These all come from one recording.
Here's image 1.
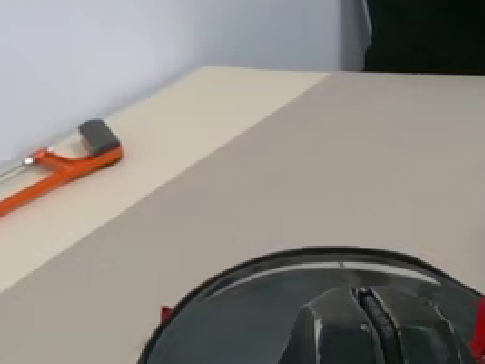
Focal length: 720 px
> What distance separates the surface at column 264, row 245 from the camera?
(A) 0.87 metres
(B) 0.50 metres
(B) 0.50 metres
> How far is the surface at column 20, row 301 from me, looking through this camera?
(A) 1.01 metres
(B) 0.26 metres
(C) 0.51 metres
(C) 0.51 metres
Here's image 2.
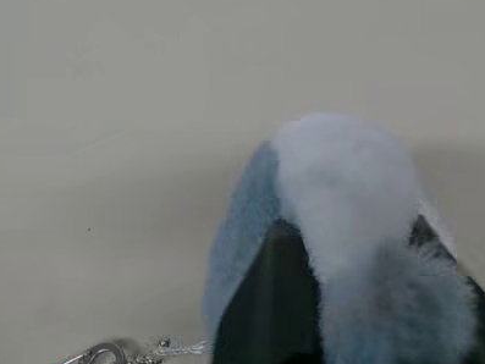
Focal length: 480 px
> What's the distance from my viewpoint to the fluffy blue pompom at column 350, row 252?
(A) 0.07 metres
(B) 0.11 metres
(A) 0.07 metres
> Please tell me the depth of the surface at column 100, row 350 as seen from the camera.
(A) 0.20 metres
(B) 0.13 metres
(B) 0.13 metres
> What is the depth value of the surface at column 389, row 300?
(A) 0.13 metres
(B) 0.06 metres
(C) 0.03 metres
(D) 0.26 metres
(B) 0.06 metres
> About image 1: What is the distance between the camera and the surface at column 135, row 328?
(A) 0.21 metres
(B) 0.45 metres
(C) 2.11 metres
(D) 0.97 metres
(B) 0.45 metres
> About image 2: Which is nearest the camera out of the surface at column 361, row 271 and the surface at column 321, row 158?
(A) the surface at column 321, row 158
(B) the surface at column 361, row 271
(B) the surface at column 361, row 271
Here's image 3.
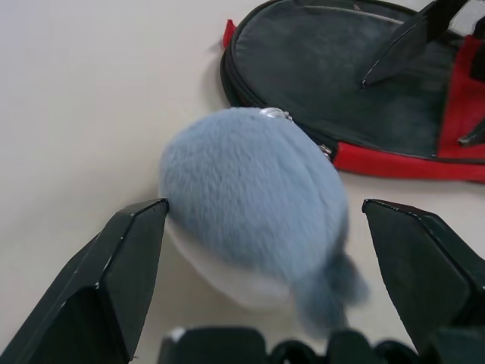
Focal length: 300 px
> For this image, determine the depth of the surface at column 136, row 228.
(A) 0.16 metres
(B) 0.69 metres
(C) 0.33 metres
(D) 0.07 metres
(D) 0.07 metres
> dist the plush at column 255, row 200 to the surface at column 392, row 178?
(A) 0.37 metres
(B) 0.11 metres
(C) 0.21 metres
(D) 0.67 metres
(B) 0.11 metres
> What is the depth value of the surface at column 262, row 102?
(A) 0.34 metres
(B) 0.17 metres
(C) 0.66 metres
(B) 0.17 metres
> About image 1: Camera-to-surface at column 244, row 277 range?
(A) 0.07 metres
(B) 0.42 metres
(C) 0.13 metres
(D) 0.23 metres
(B) 0.42 metres
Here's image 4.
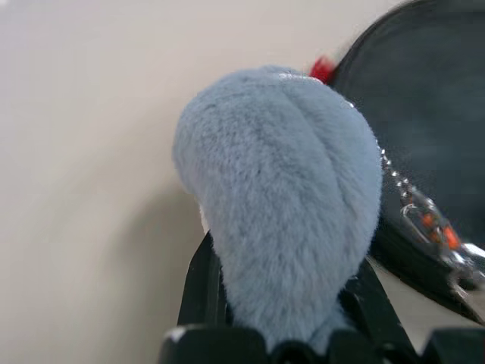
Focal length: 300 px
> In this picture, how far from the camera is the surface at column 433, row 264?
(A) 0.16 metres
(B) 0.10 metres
(B) 0.10 metres
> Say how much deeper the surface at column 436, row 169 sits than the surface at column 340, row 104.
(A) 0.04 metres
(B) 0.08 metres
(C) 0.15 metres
(A) 0.04 metres
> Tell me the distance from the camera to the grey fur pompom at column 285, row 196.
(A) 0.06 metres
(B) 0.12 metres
(A) 0.06 metres
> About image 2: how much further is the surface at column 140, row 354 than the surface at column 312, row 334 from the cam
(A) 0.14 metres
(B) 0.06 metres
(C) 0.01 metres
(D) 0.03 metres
(B) 0.06 metres
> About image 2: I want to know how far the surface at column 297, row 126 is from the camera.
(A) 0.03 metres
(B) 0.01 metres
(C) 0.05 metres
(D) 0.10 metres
(D) 0.10 metres
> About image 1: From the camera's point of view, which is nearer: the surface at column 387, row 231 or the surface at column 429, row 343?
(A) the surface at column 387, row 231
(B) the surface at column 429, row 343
(B) the surface at column 429, row 343
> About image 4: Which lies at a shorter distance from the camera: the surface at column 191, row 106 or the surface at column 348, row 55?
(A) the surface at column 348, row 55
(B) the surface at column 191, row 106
(B) the surface at column 191, row 106
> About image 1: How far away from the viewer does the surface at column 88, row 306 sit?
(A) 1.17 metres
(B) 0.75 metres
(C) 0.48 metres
(C) 0.48 metres
